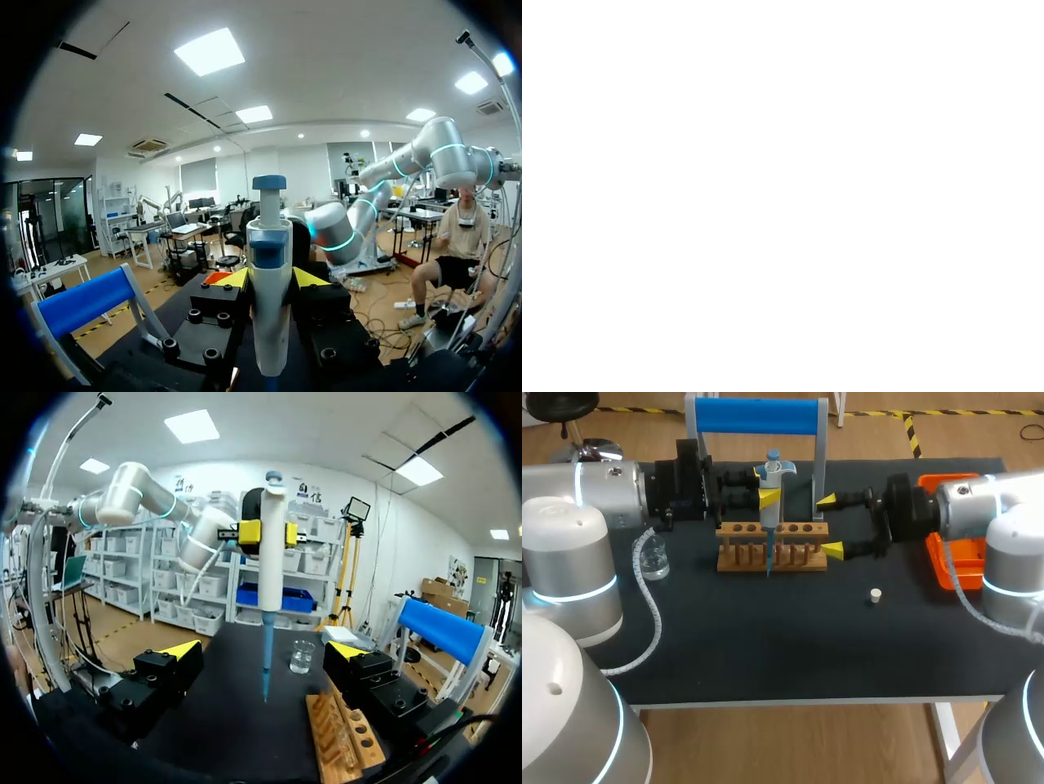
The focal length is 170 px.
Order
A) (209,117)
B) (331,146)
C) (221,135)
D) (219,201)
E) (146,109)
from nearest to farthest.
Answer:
(146,109) < (209,117) < (221,135) < (331,146) < (219,201)

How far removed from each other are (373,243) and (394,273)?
1.756ft

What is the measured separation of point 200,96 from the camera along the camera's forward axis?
2.022 meters

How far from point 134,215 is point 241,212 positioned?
3.169 meters

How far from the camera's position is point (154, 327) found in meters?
0.262

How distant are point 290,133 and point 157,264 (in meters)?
4.115

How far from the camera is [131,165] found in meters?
3.932

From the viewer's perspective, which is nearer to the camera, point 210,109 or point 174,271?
point 174,271

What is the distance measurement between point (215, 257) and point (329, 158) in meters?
4.267

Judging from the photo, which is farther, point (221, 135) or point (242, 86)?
point (221, 135)

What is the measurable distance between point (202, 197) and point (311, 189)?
142.61 inches

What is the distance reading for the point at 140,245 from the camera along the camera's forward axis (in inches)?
145.65

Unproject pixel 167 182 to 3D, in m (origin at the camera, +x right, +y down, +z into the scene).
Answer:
(-3.696, -0.787, 5.512)

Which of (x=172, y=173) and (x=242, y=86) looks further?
(x=172, y=173)

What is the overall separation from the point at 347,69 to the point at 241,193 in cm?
458.7

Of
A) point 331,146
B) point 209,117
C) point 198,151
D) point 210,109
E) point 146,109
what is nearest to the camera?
point 146,109

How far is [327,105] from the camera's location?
2.638m

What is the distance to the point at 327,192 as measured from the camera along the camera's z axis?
5.142 metres

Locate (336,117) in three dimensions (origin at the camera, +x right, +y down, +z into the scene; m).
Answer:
(1.453, -1.856, 3.204)

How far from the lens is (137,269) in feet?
7.759

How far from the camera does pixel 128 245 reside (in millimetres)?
3242

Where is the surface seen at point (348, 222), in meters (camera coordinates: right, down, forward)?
(0.201, 0.047, 0.404)

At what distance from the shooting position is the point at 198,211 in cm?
536.6
